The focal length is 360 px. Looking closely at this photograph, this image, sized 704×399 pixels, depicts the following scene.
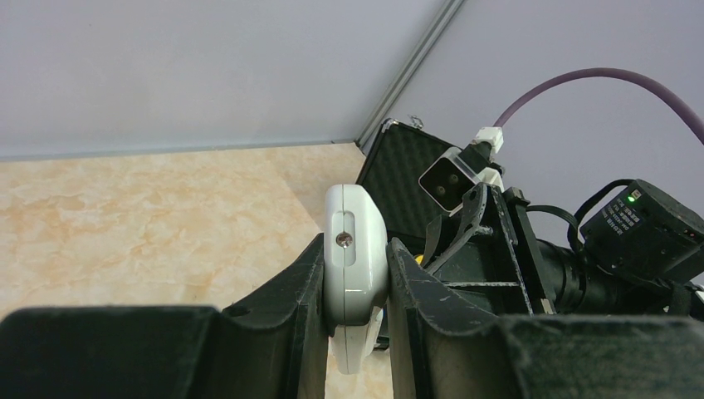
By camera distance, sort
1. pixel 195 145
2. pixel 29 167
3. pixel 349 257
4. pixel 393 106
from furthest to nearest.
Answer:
pixel 393 106 > pixel 195 145 > pixel 29 167 > pixel 349 257

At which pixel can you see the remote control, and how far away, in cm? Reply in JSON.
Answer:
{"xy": [354, 209], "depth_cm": 11.8}

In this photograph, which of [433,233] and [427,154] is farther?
[427,154]

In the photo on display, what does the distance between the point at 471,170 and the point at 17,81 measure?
522 millimetres

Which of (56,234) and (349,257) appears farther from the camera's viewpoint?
(56,234)

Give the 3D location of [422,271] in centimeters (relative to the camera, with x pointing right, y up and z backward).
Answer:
(1.9, -2.1, -10.4)

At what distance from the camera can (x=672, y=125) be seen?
0.595m

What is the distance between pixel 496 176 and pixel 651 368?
0.266m

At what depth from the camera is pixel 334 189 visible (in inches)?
4.88

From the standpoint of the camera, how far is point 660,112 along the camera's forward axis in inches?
23.70

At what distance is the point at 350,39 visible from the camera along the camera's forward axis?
707 mm

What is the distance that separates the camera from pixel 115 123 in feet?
1.750

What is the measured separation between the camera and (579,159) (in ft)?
2.269

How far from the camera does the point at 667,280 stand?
253 mm

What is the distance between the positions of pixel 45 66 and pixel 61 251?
22.1 cm

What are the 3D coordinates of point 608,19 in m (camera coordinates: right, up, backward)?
(0.446, 0.320, -0.631)

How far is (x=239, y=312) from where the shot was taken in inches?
2.85

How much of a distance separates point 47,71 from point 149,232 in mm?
227
